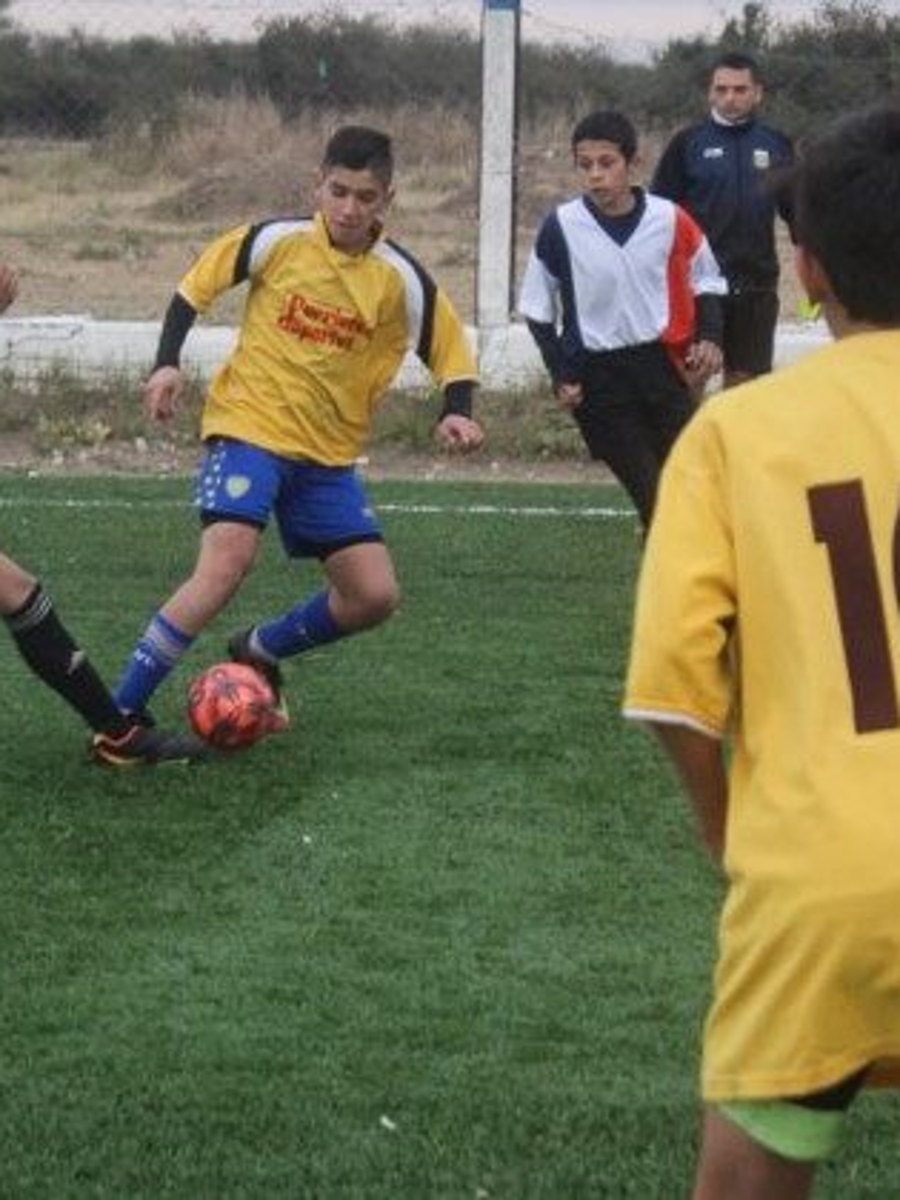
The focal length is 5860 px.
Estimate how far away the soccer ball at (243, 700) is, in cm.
1523.8
